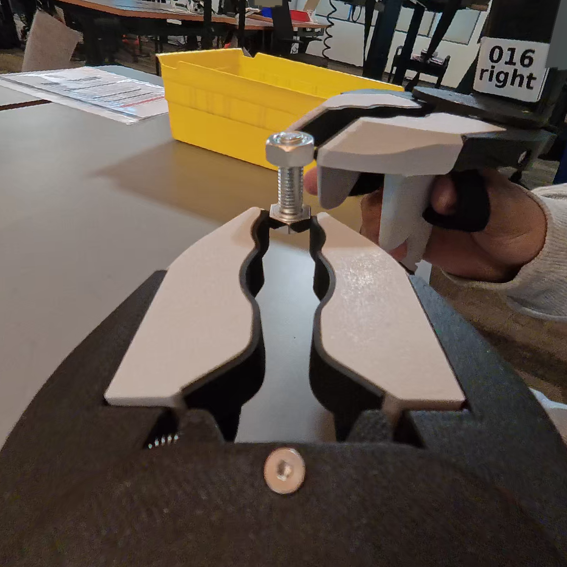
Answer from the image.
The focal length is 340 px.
Operator: What's the camera's distance to the silver bolt near (290,183) in mm?
Robot: 124
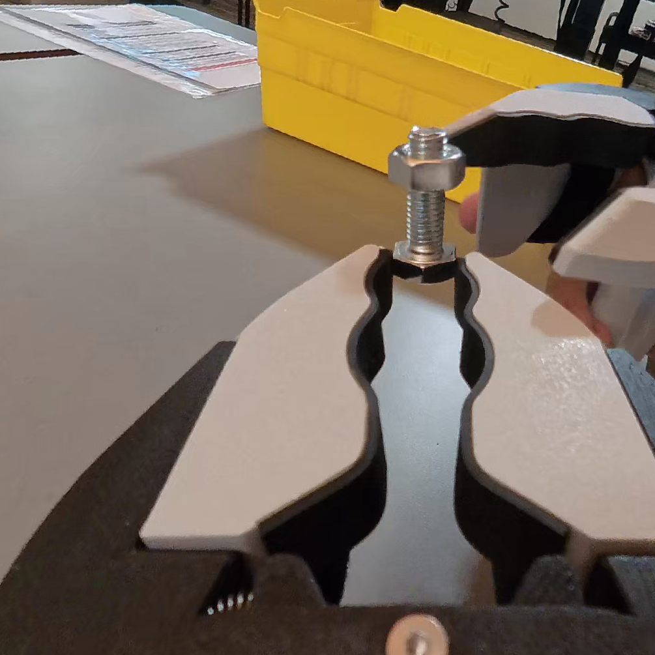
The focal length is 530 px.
Operator: What's the camera's distance to the hexagonal steel nut near (425,165) in mm?
Robot: 117
